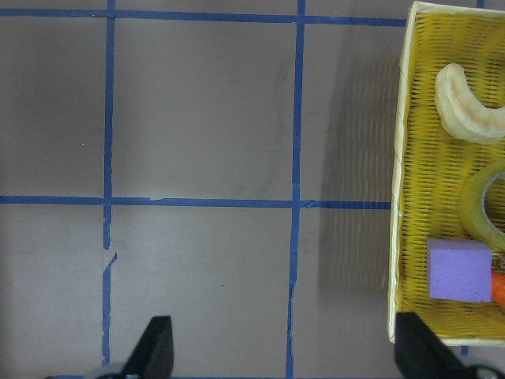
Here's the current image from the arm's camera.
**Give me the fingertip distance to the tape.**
Distance from the fingertips to the tape: 361 millimeters.

